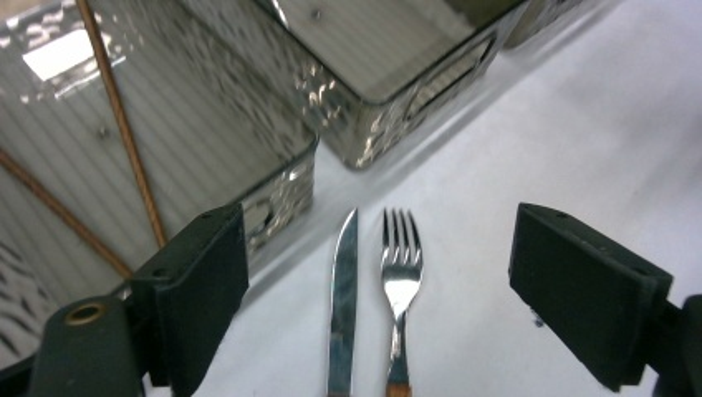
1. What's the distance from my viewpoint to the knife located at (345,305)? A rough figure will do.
about 209 millimetres
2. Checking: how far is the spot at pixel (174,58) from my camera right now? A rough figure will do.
about 266 millimetres
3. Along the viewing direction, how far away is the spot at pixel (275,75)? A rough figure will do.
about 236 millimetres
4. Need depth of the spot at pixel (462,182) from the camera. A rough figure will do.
about 252 millimetres
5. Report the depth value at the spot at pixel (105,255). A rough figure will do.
about 207 millimetres
